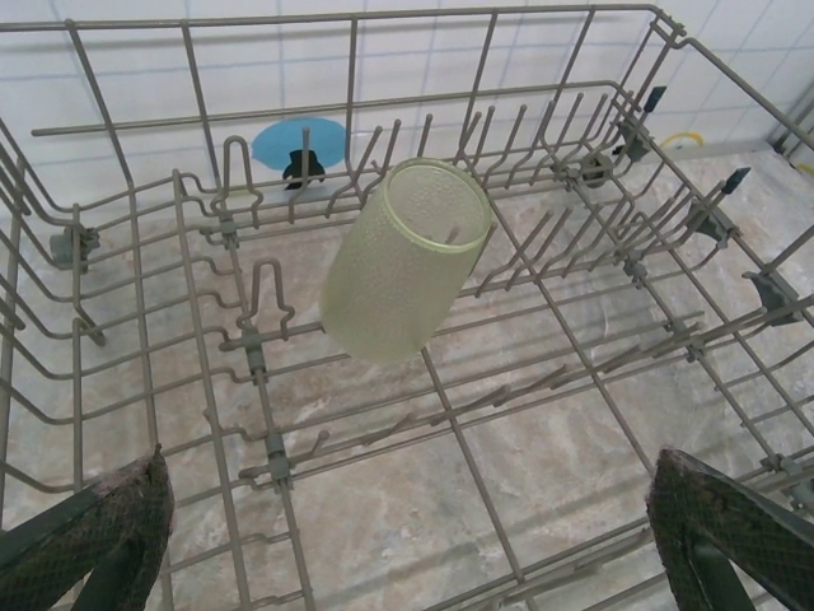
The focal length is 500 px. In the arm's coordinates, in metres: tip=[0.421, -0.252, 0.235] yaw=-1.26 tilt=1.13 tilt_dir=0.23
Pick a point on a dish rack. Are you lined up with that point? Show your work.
Dish rack: pixel (267, 446)
Where the gripper would land if lowered straight down: (350, 610)
Error right in the picture ~ -0.054 m
Error up in the picture ~ 0.077 m
Picture right, in the arm's axes = (cos(yaw), sin(yaw)) = (cos(-1.26), sin(-1.26)) = (0.306, -0.952)
Picture up, in the arm's axes = (-sin(yaw), cos(yaw)) = (0.952, 0.306)
Move = error right * picture right + error up * picture up = -0.054 * (0.306, -0.952) + 0.077 * (0.952, 0.306) = (0.057, 0.075) m
Target = tip + move = (0.421, -0.252) + (0.057, 0.075) = (0.478, -0.177) m
Length of the move = sqrt(0.057**2 + 0.075**2) = 0.094 m
Lined up (within 0.02 m)? 0.094 >= 0.02, so no
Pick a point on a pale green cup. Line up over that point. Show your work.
Pale green cup: pixel (405, 261)
Where the gripper would land if lowered straight down: (350, 610)
Error right in the picture ~ 0.011 m
Error up in the picture ~ 0.131 m
Picture right, in the arm's axes = (cos(yaw), sin(yaw)) = (cos(-1.26), sin(-1.26)) = (0.306, -0.952)
Picture up, in the arm's axes = (-sin(yaw), cos(yaw)) = (0.952, 0.306)
Move = error right * picture right + error up * picture up = 0.011 * (0.306, -0.952) + 0.131 * (0.952, 0.306) = (0.128, 0.030) m
Target = tip + move = (0.421, -0.252) + (0.128, 0.030) = (0.549, -0.222) m
Length of the move = sqrt(0.128**2 + 0.030**2) = 0.131 m
Lined up before moving (within 0.02 m)? 0.131 >= 0.02, so no
